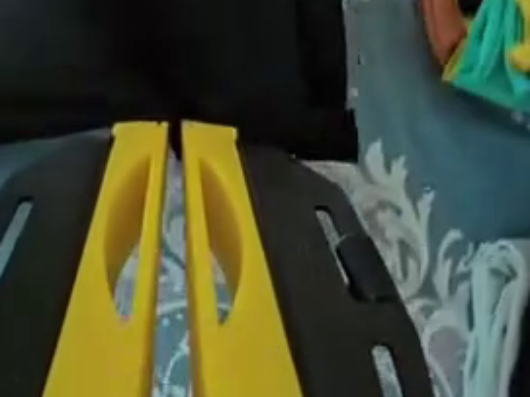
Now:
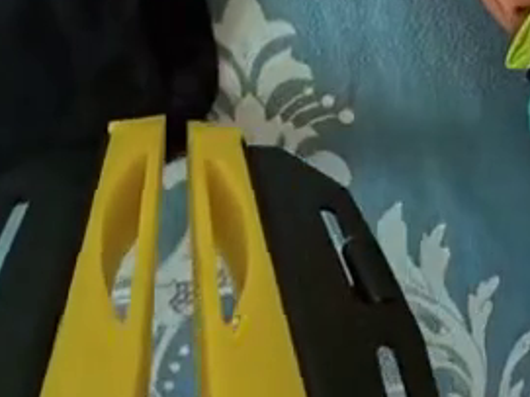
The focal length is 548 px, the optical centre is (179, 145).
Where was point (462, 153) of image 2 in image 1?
[415, 125]
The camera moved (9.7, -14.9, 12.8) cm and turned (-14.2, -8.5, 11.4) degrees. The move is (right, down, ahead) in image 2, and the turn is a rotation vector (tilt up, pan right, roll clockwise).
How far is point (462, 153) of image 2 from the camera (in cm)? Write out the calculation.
Same point in image 1: (415, 125)
Lens distortion: too large to triangulate
Depth by eye ≈ 21.1 cm
